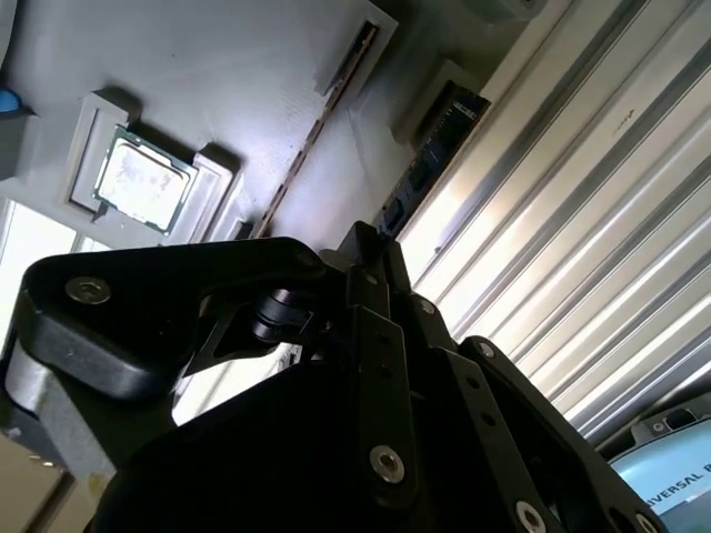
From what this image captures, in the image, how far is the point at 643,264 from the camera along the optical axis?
0.740ft

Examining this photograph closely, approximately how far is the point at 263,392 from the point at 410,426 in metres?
0.026

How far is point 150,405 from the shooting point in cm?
7.2

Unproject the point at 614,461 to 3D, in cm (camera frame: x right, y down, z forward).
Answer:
(15.2, 11.5, 25.5)

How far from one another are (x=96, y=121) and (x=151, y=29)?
0.144ft

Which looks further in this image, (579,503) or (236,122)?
(236,122)

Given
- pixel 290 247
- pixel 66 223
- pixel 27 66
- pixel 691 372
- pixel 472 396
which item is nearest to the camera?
pixel 472 396

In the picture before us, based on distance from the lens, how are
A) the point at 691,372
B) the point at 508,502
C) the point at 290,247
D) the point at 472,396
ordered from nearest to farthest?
the point at 508,502
the point at 472,396
the point at 290,247
the point at 691,372

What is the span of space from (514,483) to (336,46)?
0.165m

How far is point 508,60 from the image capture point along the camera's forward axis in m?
0.181

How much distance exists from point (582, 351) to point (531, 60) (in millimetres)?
164

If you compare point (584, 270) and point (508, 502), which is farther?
point (584, 270)

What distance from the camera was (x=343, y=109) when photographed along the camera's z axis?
7.32 inches

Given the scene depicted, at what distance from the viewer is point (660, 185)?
0.206m

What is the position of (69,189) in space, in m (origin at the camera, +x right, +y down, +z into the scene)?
(-0.127, -0.034, 0.193)

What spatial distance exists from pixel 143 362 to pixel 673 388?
0.306 metres

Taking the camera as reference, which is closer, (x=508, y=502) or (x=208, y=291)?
(x=508, y=502)

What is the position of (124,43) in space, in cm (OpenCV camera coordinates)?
(-9.3, -9.0, 17.5)

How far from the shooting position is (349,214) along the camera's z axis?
0.687ft

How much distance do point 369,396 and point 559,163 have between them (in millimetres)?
174

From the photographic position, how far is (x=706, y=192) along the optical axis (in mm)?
207

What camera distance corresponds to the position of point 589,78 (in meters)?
0.185

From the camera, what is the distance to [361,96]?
18.4 cm
